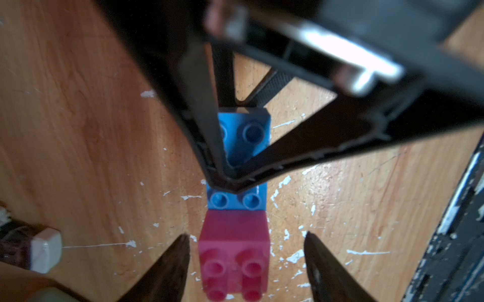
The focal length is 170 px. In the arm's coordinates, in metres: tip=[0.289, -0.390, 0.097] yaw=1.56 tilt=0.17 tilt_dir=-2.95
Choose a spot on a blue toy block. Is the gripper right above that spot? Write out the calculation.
Blue toy block: at (237, 209)
Spot straight below the gripper: (244, 241)
Error right in the image: about -0.004 m
Error up in the image: about 0.023 m
Image right, in the arm's axes = (cos(yaw), sin(yaw)) = (cos(1.56), sin(1.56)) = (0.011, 1.000)
Image up, in the arm's axes = (-sin(yaw), cos(yaw)) = (-1.000, 0.011)
Move = error right * image right + error up * image up = -0.004 * (0.011, 1.000) + 0.023 * (-1.000, 0.011) = (-0.023, -0.004) m
New position = tip + move = (0.289, -0.390) + (-0.023, -0.004) = (0.266, -0.394) m
Length of the move = sqrt((-0.023)^2 + (-0.004)^2) = 0.023 m
Lined up (within 0.02 m)? 0.023 >= 0.02, so no
